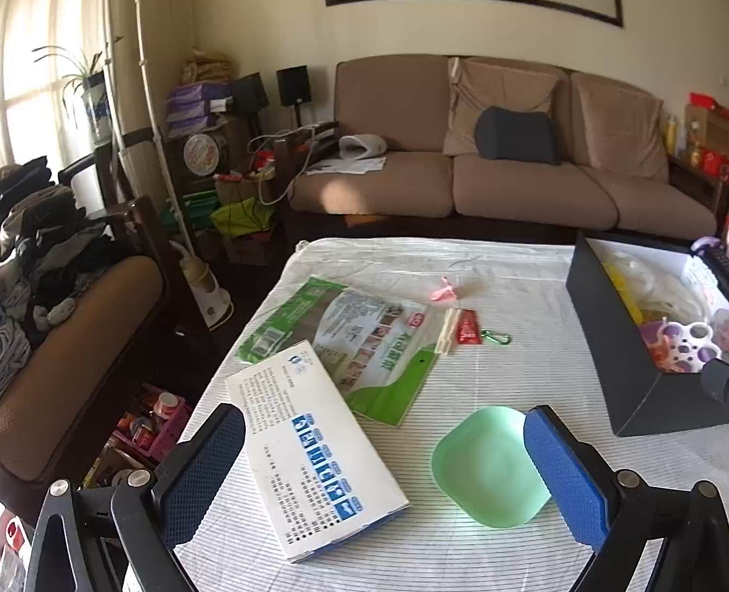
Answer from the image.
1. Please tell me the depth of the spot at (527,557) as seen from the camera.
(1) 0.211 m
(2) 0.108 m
(1) 0.211 m
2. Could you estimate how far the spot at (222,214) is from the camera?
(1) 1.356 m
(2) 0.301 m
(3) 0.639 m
(1) 1.356 m
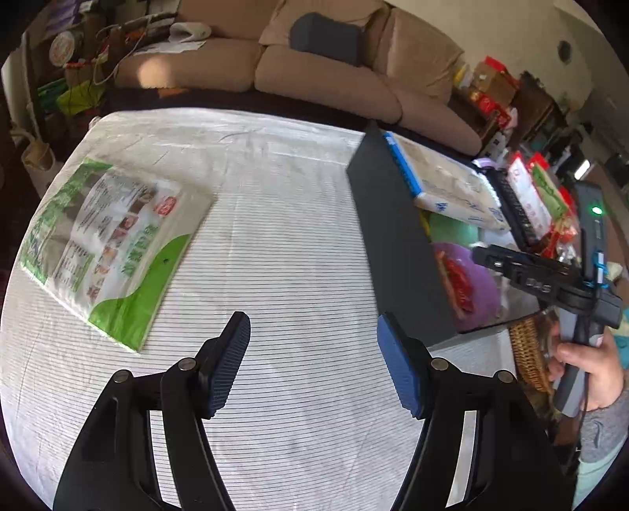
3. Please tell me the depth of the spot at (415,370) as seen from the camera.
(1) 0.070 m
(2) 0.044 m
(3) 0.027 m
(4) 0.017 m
(1) 0.070 m
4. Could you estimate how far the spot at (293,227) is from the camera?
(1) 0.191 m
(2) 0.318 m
(2) 0.318 m
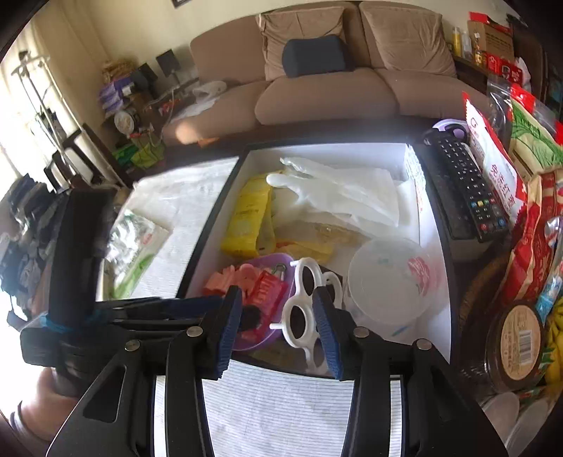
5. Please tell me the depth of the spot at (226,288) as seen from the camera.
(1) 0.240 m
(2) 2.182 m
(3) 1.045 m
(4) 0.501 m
(1) 0.240 m
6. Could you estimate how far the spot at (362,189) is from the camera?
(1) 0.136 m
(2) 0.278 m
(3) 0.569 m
(2) 0.278 m
